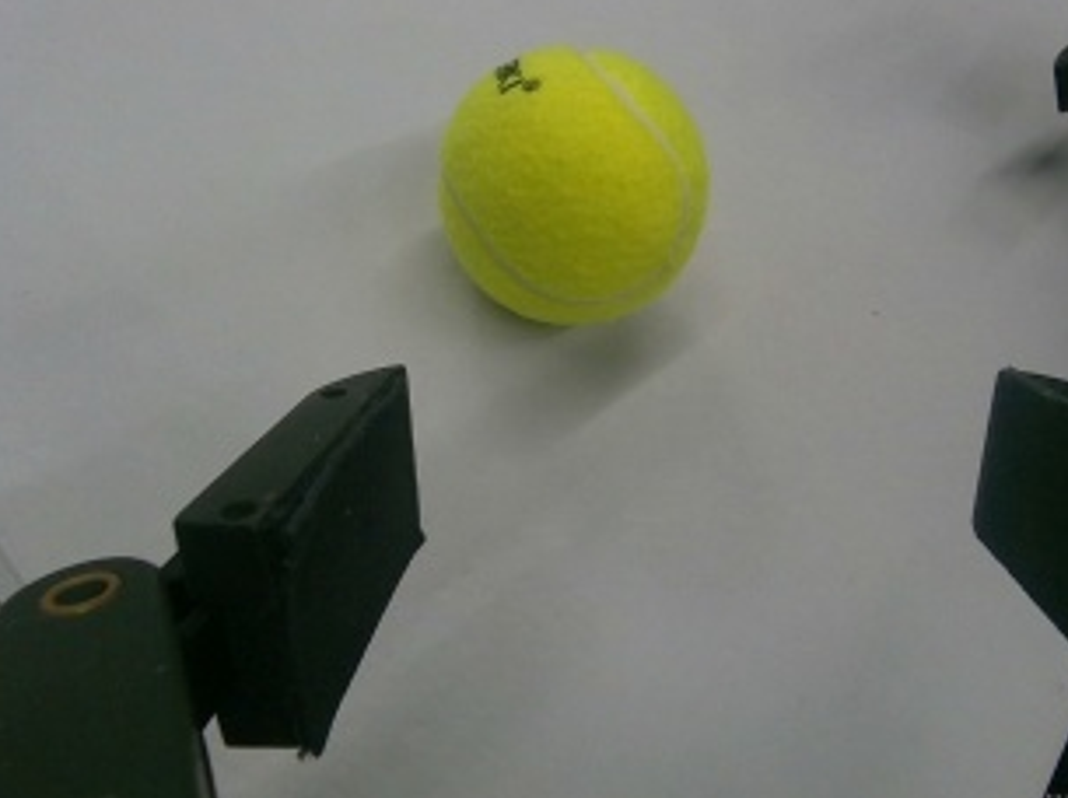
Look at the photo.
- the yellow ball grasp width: 6.0 cm
